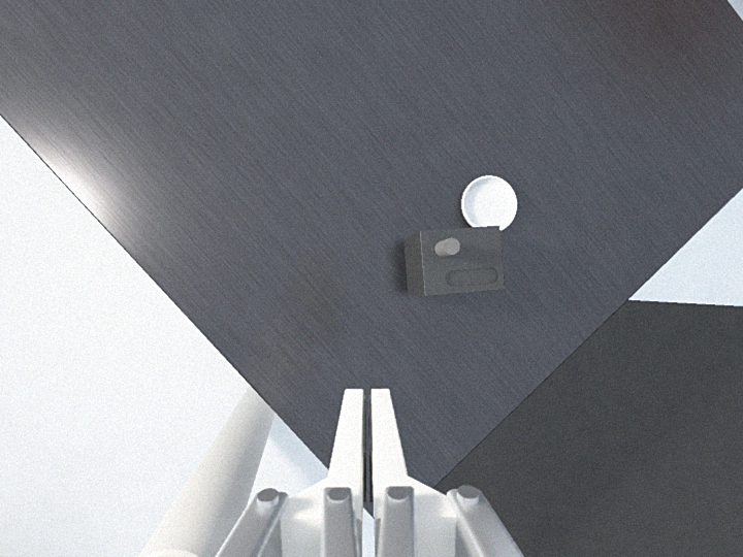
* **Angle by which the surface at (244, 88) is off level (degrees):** 0
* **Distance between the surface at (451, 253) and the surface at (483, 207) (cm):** 13.2
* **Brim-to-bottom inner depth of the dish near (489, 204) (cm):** 0.9
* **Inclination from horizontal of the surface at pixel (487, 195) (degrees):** 0
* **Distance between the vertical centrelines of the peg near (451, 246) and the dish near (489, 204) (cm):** 8.7
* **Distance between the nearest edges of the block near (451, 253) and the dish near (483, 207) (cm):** 0.4
